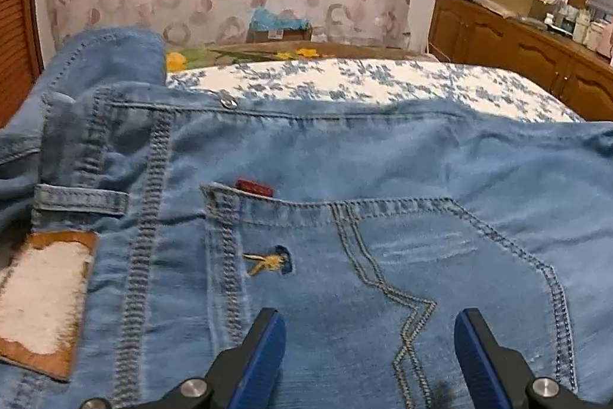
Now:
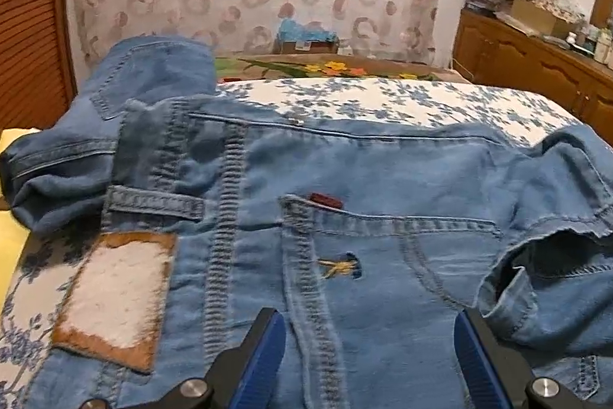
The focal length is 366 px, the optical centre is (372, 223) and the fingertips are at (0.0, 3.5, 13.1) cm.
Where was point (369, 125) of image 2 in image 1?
[311, 103]
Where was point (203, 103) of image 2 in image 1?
[127, 90]
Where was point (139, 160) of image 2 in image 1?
[64, 156]
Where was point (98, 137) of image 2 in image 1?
[32, 135]
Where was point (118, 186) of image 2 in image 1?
[44, 185]
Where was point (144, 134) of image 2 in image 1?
[68, 127]
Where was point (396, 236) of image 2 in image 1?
[334, 224]
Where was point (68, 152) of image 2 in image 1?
[6, 153]
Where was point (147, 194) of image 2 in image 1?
[71, 191]
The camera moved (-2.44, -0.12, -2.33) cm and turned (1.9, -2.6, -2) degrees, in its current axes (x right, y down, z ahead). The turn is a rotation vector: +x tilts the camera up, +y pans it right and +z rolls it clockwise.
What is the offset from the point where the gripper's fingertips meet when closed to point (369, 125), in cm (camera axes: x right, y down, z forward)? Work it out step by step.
Match in image 1: (311, 103)
Lens distortion: small
Without the rotation = (311, 103) rotated by (-1.9, 2.6, 2) degrees = (332, 115)
Shift in x = 332 − 369 = -37 px
Pixels from centre = 332 − 372 = -40 px
Depth = (focal length × move right − pixels from centre × move ahead) ÷ shift = (366 × (-2.44) − (-40) × (-2.33)) ÷ (-37) = (-893.04 − 93.2) ÷ (-37) = -986.24 ÷ (-37) = 26.7 cm
Right of the camera ≈ -0.2 cm
Down from the camera ≈ -7.3 cm
Offset = (right, down, depth) − fingertips = (-0.2, -7.3, 26.7) − (0.0, 3.5, 13.1) = (-0.2, -10.8, 13.6) cm
Between the fingers? no
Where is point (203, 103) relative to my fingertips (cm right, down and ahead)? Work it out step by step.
Match in image 1: (127, 90)
Lens distortion: too large to triangulate
Estimated depth ≈ 18.3 cm
Right of the camera ≈ -9.5 cm
Down from the camera ≈ -6.8 cm
Offset = (right, down, depth) − fingertips = (-9.5, -6.8, 18.3) − (0.0, 3.5, 13.1) = (-9.5, -10.3, 5.2) cm
Between the fingers? no
